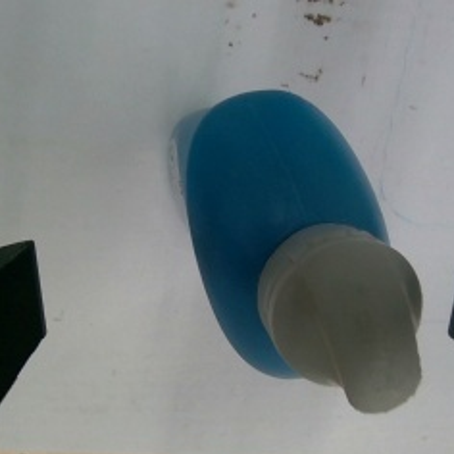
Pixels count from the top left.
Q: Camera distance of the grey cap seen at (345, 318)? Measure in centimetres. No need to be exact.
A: 8 centimetres
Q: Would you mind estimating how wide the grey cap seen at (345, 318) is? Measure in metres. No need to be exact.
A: 0.03 metres
